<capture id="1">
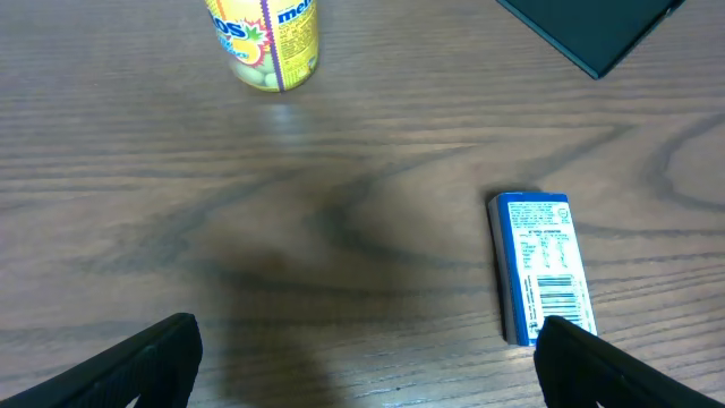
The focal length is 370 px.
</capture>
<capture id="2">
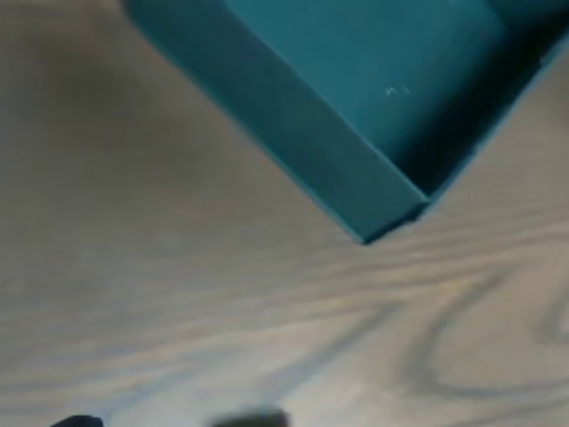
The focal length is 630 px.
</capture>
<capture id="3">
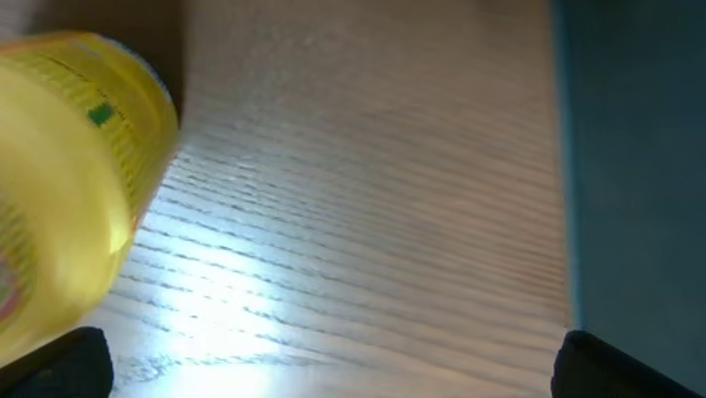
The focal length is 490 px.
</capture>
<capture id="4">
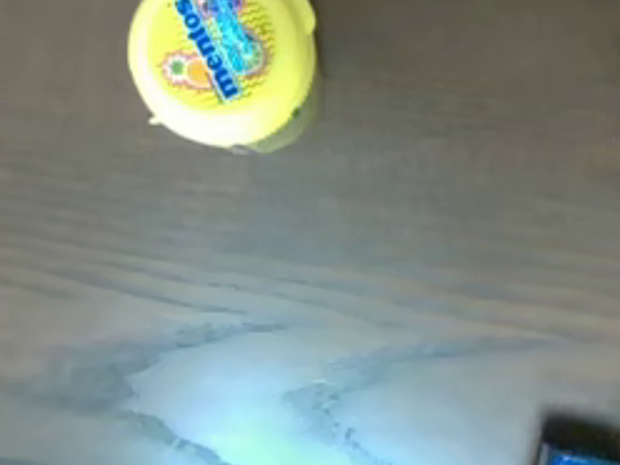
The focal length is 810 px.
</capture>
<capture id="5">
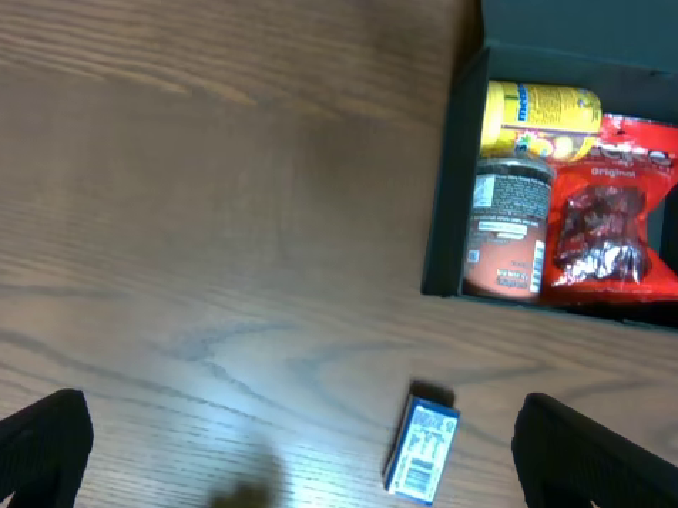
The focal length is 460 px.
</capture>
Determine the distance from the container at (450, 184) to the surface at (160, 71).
Around 26.6 cm, point to point.
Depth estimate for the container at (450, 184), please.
It's roughly 37.7 cm from the lens.
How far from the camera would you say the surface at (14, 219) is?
The surface at (14, 219) sits about 37.3 cm away.
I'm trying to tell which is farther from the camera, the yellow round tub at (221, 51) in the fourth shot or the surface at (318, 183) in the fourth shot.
Looks like the surface at (318, 183) in the fourth shot.
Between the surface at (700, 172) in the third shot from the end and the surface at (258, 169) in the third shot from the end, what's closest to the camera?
That's the surface at (700, 172) in the third shot from the end.
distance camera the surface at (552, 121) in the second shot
That's 41.7 cm.
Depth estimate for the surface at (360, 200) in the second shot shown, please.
The depth is 32.5 cm.
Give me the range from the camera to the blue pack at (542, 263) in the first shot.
The blue pack at (542, 263) in the first shot sits about 18.1 cm away.
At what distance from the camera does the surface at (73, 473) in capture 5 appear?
Depth: 8.7 cm.
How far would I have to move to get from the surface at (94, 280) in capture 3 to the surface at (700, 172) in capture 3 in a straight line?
15.1 cm
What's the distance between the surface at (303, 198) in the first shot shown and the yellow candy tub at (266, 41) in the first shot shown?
The distance is about 8.4 cm.
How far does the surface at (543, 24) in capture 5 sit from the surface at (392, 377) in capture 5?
That's roughly 29.2 cm.
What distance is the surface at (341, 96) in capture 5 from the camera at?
About 40.3 cm from the camera.
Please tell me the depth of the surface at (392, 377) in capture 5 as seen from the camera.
Close to 39.2 cm.
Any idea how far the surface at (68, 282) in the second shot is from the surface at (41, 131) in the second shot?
Close to 7.5 cm.
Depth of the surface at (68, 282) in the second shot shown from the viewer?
31.5 cm or so.
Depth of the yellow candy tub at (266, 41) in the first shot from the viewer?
It's about 18.7 cm away.
